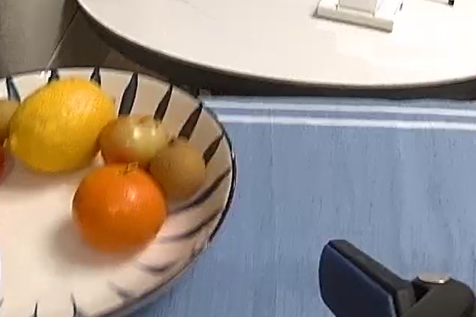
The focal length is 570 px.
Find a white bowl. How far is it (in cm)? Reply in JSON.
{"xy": [199, 205], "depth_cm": 25.3}
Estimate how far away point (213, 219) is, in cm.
22.6
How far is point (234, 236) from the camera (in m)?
0.257
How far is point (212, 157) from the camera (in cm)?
26.4
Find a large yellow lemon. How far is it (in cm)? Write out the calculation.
Position in the image: (63, 124)
Edge pixels: (34, 172), (84, 77)
Apparent size = sqrt((84 - 34)^2 + (172 - 77)^2) = 107 px
Real size ≈ 5.5 cm
Depth = focal length * real size / apparent size = 570 * 5.5 / 107 = 29.3 cm
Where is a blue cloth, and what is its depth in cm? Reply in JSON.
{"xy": [382, 212], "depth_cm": 25.8}
